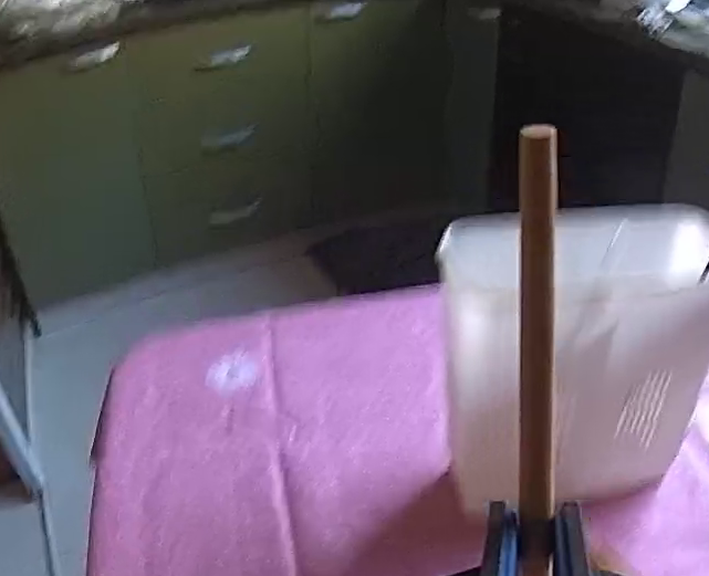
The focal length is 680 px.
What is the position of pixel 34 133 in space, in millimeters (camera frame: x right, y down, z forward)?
(-817, -391, 1545)

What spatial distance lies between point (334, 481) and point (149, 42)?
4.758 feet

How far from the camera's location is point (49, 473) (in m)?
1.389

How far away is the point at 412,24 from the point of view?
5.846 ft

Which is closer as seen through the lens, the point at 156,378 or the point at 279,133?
the point at 156,378

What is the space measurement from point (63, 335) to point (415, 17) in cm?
129.5

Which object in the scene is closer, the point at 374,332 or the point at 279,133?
the point at 374,332

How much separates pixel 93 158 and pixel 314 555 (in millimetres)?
1525

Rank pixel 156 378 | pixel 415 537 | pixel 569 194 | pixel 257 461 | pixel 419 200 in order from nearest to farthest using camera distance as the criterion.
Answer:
1. pixel 415 537
2. pixel 257 461
3. pixel 156 378
4. pixel 569 194
5. pixel 419 200

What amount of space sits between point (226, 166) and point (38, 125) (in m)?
0.533

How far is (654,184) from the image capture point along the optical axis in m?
1.222

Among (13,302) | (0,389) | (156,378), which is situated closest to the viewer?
(156,378)

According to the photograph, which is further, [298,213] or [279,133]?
[298,213]

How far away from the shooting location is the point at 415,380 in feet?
1.561

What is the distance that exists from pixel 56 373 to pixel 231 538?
1.491m

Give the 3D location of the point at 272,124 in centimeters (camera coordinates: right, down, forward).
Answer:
(-23.3, -43.8, 180.3)

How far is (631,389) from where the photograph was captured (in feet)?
1.053

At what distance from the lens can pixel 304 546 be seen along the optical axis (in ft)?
1.198

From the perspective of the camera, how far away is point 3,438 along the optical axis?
1238 millimetres

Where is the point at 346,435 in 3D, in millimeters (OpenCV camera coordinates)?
(-7, 94, 436)

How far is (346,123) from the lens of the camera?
1883 mm

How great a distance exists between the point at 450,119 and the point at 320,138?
0.378 m

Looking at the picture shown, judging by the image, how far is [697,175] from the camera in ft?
3.629
